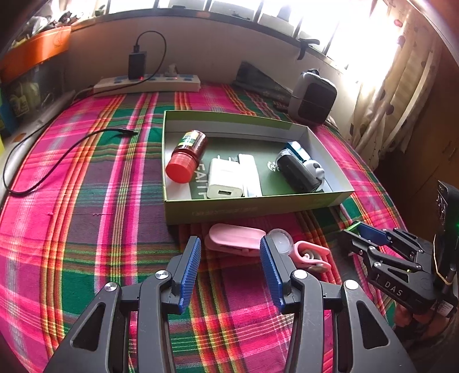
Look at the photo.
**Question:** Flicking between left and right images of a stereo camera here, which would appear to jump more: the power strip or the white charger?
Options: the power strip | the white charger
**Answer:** the white charger

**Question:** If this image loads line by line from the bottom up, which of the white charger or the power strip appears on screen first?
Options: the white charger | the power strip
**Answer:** the white charger

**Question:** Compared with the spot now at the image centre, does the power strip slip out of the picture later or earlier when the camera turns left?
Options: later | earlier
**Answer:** later

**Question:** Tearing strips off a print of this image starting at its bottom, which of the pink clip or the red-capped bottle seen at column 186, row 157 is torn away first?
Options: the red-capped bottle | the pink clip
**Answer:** the pink clip

